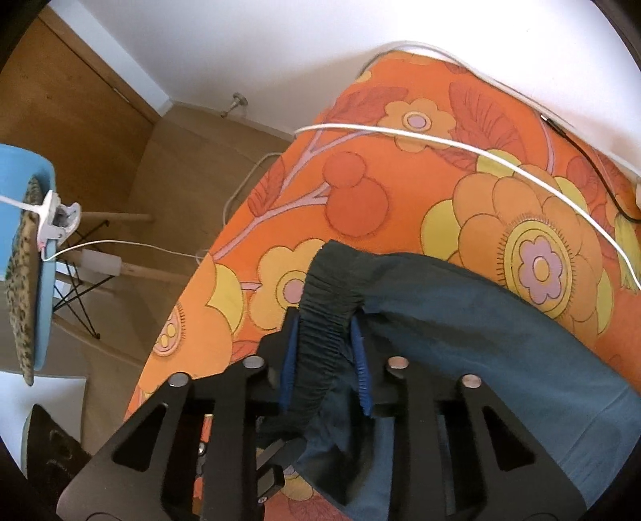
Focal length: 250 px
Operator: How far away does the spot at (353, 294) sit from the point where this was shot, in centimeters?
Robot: 11.4 cm
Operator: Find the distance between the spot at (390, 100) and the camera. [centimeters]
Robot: 17.3 cm
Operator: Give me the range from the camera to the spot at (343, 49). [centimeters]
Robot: 23.7 cm
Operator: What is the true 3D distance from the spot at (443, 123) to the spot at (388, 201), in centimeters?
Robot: 8.7 cm
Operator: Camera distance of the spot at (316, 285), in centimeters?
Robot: 11.7 cm
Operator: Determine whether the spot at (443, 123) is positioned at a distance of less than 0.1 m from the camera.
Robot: no
